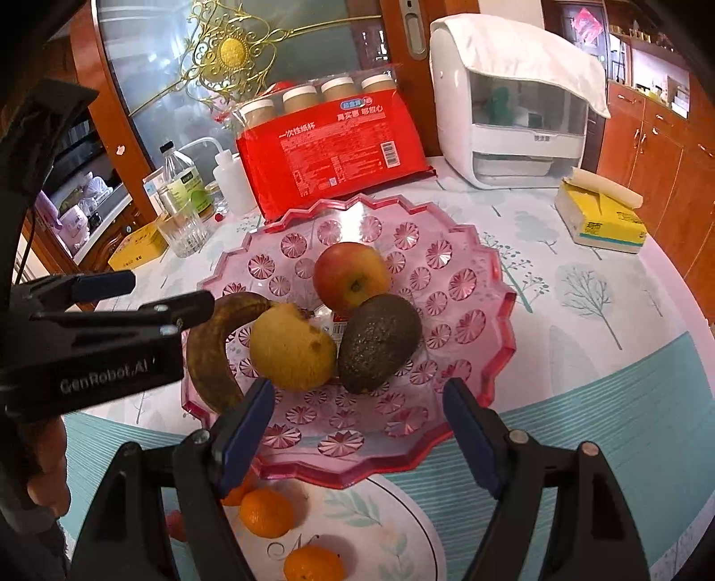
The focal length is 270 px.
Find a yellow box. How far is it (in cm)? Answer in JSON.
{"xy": [145, 245], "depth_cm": 42.9}
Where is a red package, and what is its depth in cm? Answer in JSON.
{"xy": [336, 148], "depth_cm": 35.1}
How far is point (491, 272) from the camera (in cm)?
19.1
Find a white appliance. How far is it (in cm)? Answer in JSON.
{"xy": [515, 115], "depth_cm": 27.4}
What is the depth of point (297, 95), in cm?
31.1
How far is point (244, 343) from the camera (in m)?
0.236
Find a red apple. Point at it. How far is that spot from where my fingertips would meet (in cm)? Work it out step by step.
Where the fingertips would meet: pixel (360, 382), depth: about 12.9 cm
Red apple: pixel (351, 273), depth: about 22.8 cm
Forward = object depth - fingertip depth = 22.8 - 12.9 = 9.9 cm
Right of the fingertips: about -0.7 cm
Down from the fingertips: about -6.5 cm
Distance = sqrt(forward^2 + right^2 + down^2) = sqrt(9.9^2 + (-0.7)^2 + (-6.5)^2) = 11.9 cm
